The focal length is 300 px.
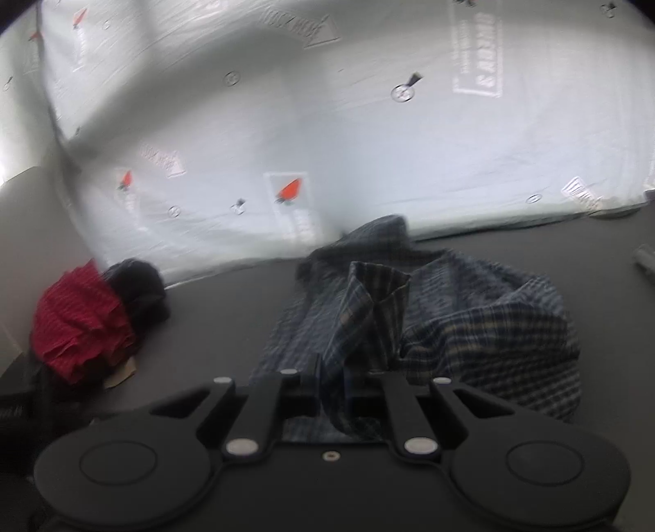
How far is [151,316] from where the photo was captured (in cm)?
58.7

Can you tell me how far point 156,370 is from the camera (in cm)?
46.0

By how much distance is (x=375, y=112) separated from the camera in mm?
416

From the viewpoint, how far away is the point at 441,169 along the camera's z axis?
461 mm

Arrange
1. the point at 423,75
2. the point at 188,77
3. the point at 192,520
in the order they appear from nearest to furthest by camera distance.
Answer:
1. the point at 192,520
2. the point at 423,75
3. the point at 188,77

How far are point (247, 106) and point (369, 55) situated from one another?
0.757 feet

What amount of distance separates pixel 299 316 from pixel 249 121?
0.354 m

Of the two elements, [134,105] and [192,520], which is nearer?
[192,520]

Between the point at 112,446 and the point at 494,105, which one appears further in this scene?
the point at 494,105

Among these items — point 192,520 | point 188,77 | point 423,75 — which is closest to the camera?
point 192,520

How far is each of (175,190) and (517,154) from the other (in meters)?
0.703

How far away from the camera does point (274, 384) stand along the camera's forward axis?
0.086 metres

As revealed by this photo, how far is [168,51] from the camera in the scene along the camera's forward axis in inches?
16.34

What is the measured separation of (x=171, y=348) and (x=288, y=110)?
1.563 feet

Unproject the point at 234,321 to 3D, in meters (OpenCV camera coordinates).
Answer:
(-0.180, 0.068, 0.525)

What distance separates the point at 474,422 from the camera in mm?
62

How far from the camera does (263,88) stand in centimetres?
43.9

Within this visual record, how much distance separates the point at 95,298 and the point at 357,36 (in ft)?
2.255

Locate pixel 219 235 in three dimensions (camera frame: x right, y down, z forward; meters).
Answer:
(-0.267, -0.111, 0.665)

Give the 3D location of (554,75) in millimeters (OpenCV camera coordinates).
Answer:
(352, -334, 305)

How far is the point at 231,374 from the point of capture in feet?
1.339

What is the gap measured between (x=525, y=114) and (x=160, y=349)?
0.776 m

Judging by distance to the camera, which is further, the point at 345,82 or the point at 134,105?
the point at 134,105
